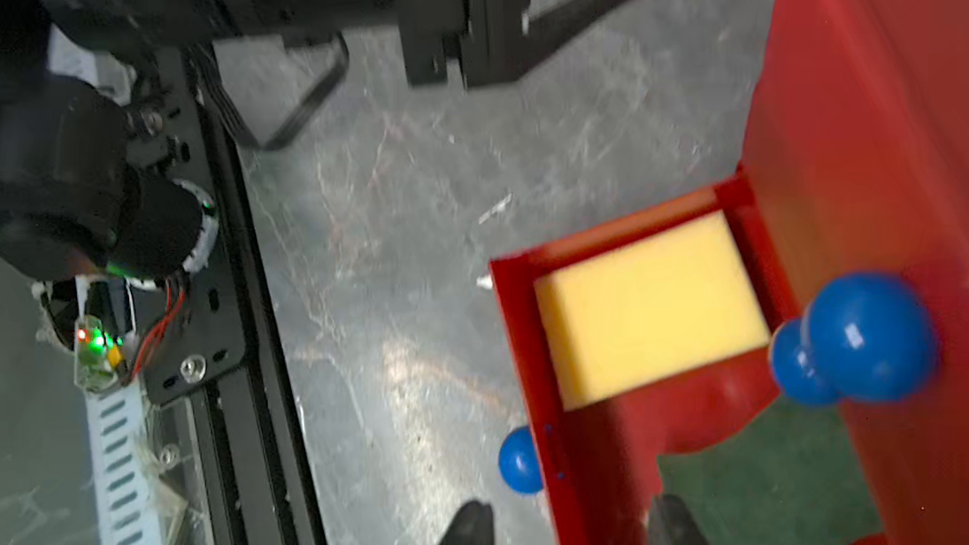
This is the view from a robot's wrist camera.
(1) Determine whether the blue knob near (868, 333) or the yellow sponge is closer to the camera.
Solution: blue knob
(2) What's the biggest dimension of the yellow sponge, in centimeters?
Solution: 12
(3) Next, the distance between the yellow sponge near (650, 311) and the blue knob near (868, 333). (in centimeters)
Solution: 19
